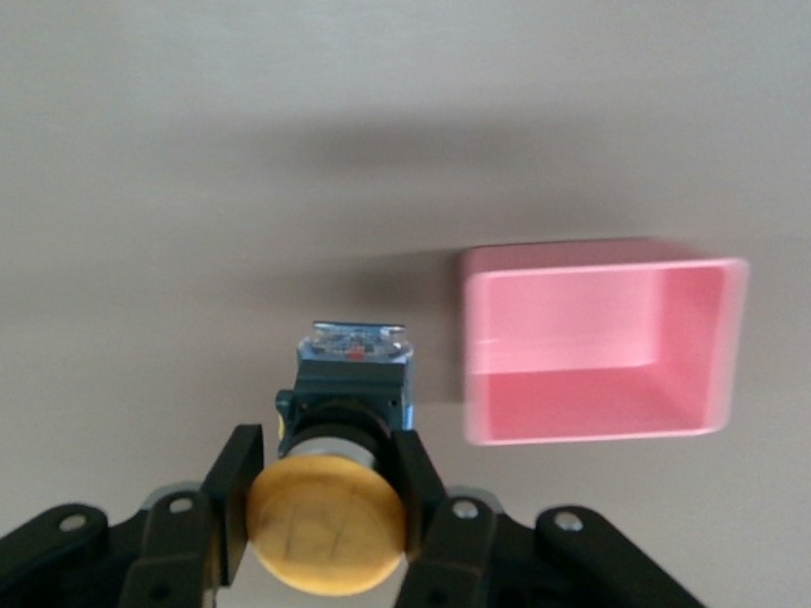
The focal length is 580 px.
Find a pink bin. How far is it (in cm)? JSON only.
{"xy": [600, 339], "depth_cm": 39.6}
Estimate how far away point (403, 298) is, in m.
0.39
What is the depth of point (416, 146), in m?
0.36
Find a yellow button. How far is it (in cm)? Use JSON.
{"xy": [325, 518], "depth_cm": 12.9}
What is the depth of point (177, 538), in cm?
10.7
